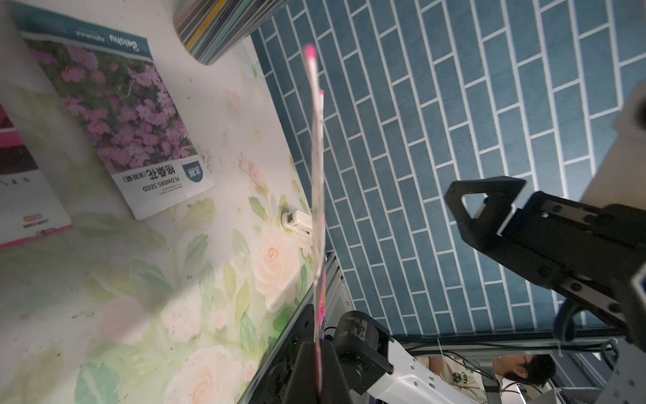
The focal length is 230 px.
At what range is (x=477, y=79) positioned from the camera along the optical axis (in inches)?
17.18

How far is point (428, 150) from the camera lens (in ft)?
1.639

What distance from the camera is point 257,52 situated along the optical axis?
558 millimetres

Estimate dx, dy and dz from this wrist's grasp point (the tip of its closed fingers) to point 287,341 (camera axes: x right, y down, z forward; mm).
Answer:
(-45, 136, 264)

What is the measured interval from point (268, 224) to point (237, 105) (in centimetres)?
20.2

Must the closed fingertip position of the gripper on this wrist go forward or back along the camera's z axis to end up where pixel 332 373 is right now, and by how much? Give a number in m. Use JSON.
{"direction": "back", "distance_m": 0.023}

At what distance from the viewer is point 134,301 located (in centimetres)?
19.8

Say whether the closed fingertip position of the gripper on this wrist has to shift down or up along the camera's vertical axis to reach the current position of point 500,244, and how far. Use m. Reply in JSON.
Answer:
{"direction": "up", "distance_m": 0.027}

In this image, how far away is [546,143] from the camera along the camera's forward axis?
427 mm

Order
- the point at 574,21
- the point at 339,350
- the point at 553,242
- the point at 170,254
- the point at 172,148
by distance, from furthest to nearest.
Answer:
the point at 574,21 → the point at 339,350 → the point at 172,148 → the point at 170,254 → the point at 553,242

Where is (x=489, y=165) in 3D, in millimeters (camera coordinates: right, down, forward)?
(361, -99, 468)

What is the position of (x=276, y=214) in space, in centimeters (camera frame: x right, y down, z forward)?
(-7.4, -0.2, 42.6)

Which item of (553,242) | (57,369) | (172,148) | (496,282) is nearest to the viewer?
(57,369)

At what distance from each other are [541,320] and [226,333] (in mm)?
671

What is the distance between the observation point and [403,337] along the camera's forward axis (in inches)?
25.21

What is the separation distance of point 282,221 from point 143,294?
0.832 feet

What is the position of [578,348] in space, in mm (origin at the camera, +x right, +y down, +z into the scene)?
(554, 258, 473)

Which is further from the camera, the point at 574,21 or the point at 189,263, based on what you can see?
the point at 574,21

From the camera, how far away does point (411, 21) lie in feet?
1.459

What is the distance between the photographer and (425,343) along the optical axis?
61.0 centimetres

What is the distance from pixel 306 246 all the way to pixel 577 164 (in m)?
0.538

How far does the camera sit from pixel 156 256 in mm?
222

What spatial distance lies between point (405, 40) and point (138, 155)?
507 mm

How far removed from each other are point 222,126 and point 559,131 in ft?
1.957

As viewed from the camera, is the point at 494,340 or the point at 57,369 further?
the point at 494,340

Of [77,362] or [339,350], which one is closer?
[77,362]

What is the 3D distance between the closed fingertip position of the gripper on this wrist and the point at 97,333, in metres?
0.186
